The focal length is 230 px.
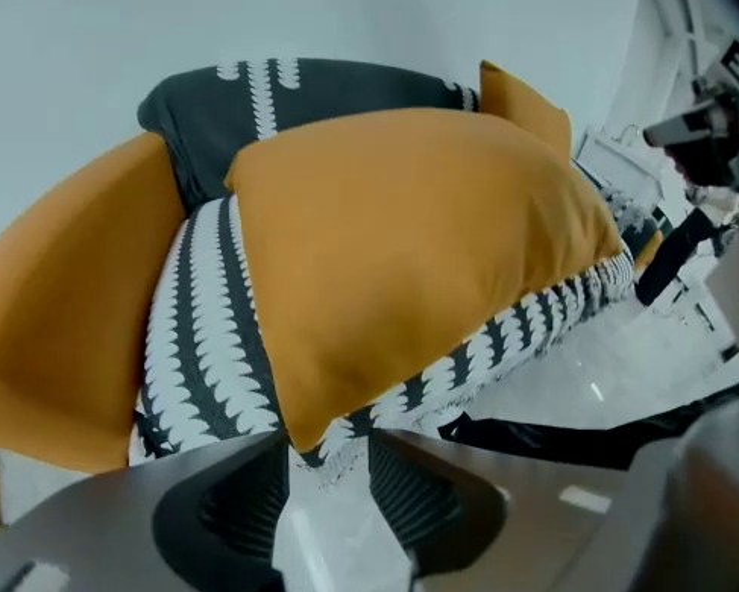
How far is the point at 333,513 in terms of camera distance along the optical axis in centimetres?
19.4

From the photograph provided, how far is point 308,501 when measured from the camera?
7.87 inches

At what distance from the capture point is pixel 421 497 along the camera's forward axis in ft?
0.193

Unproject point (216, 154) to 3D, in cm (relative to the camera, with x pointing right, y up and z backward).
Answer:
(-34.3, 34.7, -42.9)

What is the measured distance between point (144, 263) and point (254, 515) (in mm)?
349

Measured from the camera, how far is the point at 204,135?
0.397 m

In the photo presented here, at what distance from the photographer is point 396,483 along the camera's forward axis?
0.073m

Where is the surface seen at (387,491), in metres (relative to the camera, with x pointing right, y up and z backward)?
(0.010, -0.083, -0.078)

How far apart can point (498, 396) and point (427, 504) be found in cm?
32.5

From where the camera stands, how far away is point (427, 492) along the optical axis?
57 millimetres

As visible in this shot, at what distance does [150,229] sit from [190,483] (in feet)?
1.312

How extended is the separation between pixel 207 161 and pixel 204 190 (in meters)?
0.069

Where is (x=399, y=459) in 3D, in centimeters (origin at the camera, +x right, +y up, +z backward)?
(1.3, -5.9, -7.1)

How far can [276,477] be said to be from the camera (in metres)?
0.075

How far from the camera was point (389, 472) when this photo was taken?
0.257 feet

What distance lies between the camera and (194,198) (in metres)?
0.438
